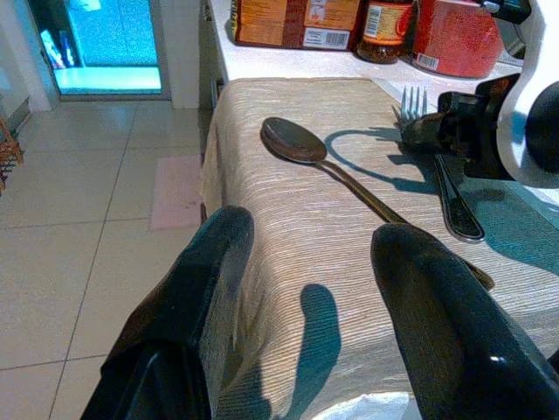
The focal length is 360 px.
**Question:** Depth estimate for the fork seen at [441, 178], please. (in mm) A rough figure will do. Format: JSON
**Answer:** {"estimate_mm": 253}

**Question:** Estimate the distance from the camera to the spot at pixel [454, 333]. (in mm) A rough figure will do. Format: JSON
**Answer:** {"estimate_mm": 61}

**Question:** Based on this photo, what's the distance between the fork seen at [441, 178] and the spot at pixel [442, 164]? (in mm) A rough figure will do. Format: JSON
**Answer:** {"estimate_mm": 20}

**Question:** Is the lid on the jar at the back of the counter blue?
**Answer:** No, the jar's lid is red, not blue.

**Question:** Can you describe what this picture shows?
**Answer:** Dark gripper fingers reach over a cloth-covered counter with a spoon and a fork on it, with packaged goods and a jar behind them, another robot gripper at the right, and a tiled floor to the left.

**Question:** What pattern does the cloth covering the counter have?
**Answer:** The beige cloth has fine, thin lines running across it.

